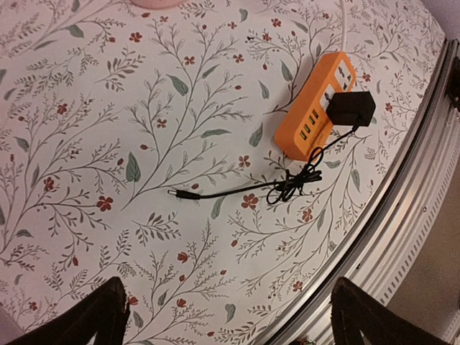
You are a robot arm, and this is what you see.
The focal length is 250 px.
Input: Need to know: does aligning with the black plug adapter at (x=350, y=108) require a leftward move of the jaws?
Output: no
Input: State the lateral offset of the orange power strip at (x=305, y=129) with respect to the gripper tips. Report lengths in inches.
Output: right 3.3 in
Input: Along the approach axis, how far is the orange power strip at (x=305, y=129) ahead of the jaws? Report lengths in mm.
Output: approx. 188 mm
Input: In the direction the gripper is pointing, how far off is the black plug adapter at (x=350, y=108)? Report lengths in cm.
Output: approx. 18.5 cm
